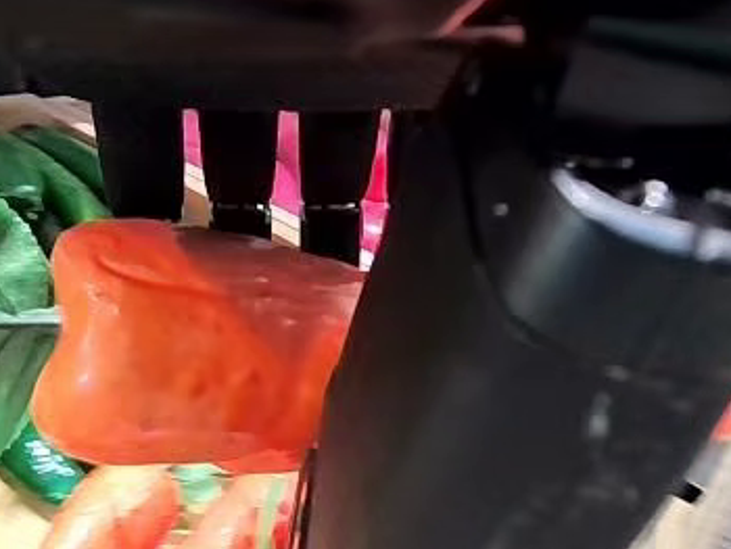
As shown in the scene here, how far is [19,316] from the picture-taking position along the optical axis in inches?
3.76

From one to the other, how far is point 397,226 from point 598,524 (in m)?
0.038

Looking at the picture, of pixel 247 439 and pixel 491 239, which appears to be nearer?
pixel 491 239

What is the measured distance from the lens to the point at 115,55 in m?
0.061

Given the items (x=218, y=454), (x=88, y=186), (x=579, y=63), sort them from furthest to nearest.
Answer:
(x=88, y=186) > (x=218, y=454) > (x=579, y=63)

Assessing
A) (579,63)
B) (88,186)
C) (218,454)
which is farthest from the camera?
(88,186)

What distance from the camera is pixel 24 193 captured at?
39.0 cm

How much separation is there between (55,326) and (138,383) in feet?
0.062

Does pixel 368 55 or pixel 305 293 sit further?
pixel 305 293

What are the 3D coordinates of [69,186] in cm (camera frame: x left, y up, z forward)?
(20.1, 6.0, 41.3)

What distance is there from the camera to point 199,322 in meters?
0.093

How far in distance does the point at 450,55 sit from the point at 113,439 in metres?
0.069

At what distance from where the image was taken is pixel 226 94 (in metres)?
0.077

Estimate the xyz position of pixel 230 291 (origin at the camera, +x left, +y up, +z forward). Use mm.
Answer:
(21, -3, 96)

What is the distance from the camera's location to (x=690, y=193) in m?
0.059

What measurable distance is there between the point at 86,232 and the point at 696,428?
0.274 ft

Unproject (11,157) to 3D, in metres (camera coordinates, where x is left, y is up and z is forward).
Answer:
(0.244, 0.081, 0.413)

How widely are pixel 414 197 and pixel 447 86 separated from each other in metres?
0.011

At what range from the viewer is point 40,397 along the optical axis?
89 millimetres

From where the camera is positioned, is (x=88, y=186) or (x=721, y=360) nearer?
(x=721, y=360)

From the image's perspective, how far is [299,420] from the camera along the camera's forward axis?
0.096 metres

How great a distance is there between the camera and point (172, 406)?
0.091 m
